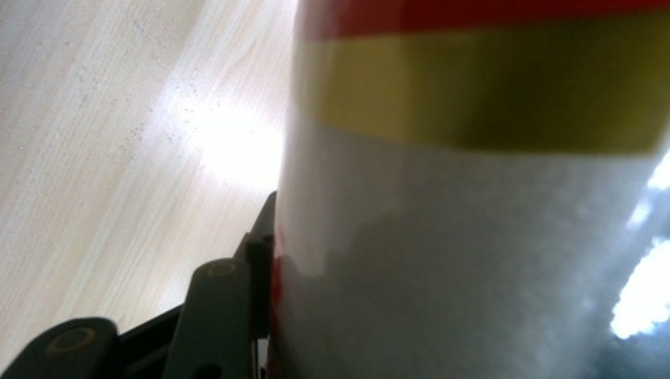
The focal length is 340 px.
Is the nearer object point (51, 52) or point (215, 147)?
point (51, 52)

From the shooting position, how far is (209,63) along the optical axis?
0.796ft

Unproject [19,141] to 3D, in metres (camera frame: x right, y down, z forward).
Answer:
(-0.132, -0.020, 0.143)

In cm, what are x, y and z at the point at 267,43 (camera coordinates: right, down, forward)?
(-5.8, -12.9, 30.1)

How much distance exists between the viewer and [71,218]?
0.18 metres

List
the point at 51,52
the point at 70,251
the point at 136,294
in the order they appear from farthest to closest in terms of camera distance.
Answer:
1. the point at 136,294
2. the point at 70,251
3. the point at 51,52

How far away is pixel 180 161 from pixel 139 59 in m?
0.09

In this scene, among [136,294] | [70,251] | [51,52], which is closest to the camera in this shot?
[51,52]

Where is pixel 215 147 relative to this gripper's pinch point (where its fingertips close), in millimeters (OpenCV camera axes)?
(-107, -41, 173)

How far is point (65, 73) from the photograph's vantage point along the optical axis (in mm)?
151

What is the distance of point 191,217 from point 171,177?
1.97 inches

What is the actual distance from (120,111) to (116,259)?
0.338ft

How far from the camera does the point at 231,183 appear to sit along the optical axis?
1.066ft

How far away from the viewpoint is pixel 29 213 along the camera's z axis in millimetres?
159

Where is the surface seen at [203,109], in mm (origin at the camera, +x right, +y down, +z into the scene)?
(-97, -59, 255)

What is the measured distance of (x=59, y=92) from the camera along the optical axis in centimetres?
15.1

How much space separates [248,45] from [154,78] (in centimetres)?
9.9

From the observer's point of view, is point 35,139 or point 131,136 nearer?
point 35,139

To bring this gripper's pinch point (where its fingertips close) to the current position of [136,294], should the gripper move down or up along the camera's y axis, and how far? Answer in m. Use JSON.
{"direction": "down", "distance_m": 0.074}

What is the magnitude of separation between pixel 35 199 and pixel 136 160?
0.06 meters

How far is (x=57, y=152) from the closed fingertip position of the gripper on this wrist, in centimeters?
15.0

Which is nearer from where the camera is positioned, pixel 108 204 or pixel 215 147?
pixel 108 204

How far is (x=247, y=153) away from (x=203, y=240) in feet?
0.30

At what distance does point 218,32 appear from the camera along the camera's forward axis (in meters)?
0.24

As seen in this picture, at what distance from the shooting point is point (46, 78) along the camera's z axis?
0.14 metres

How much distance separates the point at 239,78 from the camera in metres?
0.28
